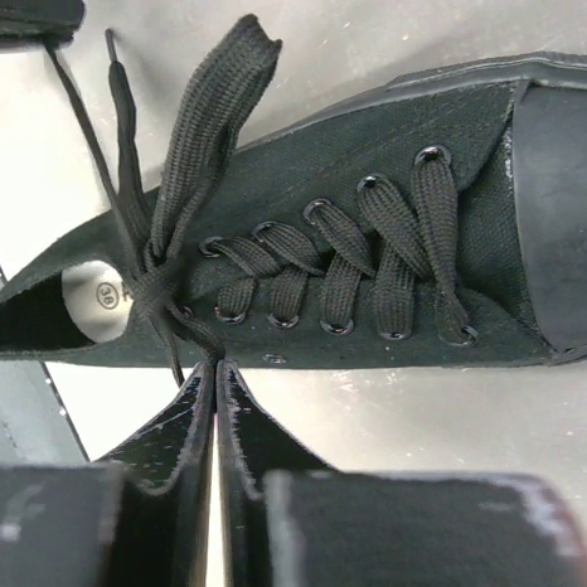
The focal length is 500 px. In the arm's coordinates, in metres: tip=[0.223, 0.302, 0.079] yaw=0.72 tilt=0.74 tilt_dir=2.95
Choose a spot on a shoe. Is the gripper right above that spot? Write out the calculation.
Shoe: pixel (438, 221)
Spot straight below the gripper: (239, 355)
Offset right in the picture ≈ 0.056 m
Offset up in the picture ≈ 0.048 m
Picture right, in the arm's axes = (cos(yaw), sin(yaw)) = (cos(0.72), sin(0.72)) = (0.752, 0.659)
Picture up, in the arm's axes = (-sin(yaw), cos(yaw)) = (-0.659, 0.752)
Move = offset right × picture right + offset up × picture up = 0.056 × (0.752, 0.659) + 0.048 × (-0.659, 0.752) = (0.010, 0.073) m
Target = tip + move = (0.223, 0.302) + (0.010, 0.073) = (0.233, 0.375) m
Distance to move = √(0.010² + 0.073²) = 0.074 m
Lined up (within 0.02 m)? 0.074 ≥ 0.02, so no
